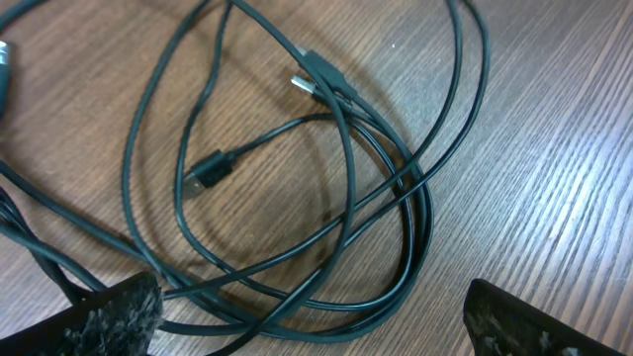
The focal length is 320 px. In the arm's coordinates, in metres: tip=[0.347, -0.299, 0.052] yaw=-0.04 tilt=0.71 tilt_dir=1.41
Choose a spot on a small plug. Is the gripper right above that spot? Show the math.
Small plug: at (210, 171)
Where the gripper would land: (301, 280)
Offset right in the image ≈ -0.045 m
Offset up in the image ≈ 0.049 m
Image right, in the arm's axes = (cos(yaw), sin(yaw)) = (cos(-0.04), sin(-0.04)) = (0.999, -0.040)
Image up, in the arm's axes = (-sin(yaw), cos(yaw)) = (0.040, 0.999)
Move = offset right × image right + offset up × image up = -0.045 × (0.999, -0.040) + 0.049 × (0.040, 0.999) = (-0.043, 0.051) m
New position = tip + move = (0.347, -0.299) + (-0.043, 0.051) = (0.304, -0.248) m
Length of the move = √((-0.043)² + 0.051²) = 0.067 m
Lined up (within 0.02 m)? 0.067 ≥ 0.02, so no
